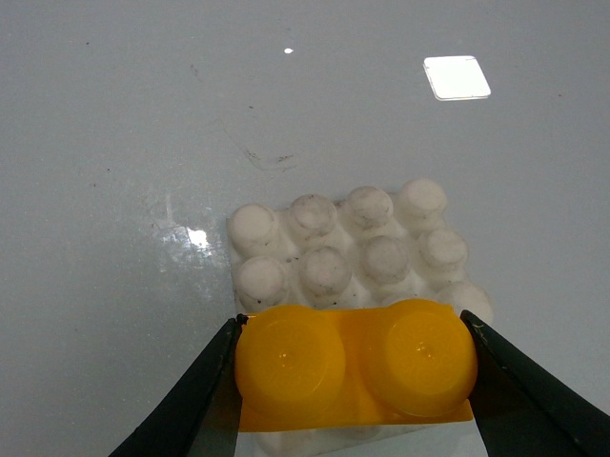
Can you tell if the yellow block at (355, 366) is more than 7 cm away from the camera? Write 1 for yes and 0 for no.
1
